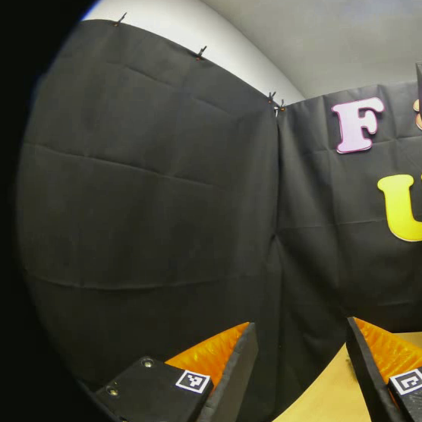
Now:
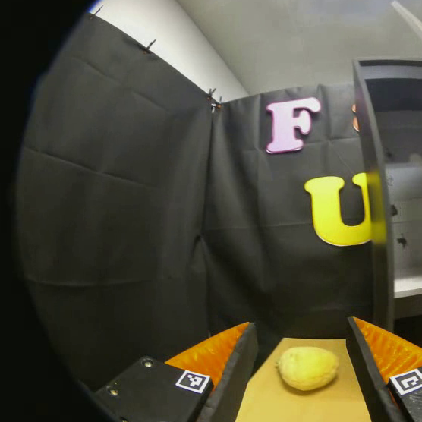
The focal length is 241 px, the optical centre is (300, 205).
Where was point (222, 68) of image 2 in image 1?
[275, 72]
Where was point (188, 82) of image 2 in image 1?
[248, 86]
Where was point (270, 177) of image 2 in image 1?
[343, 176]
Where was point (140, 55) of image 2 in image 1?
[193, 62]
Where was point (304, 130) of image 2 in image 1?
[371, 129]
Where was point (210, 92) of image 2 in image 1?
[270, 95]
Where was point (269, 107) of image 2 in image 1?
[334, 108]
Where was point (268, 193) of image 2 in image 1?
[341, 192]
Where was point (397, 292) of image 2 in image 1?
out of view
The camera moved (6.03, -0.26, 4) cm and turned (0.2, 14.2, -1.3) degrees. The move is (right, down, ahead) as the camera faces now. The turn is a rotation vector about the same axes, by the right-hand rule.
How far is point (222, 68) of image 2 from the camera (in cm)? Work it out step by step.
Same point in image 1: (275, 72)
Lens distortion: too large to triangulate
Depth by eye ~ 245.1 cm
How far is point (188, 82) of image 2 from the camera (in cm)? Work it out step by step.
Same point in image 1: (248, 86)
Lens distortion: too large to triangulate
Depth by eye ~ 120.1 cm
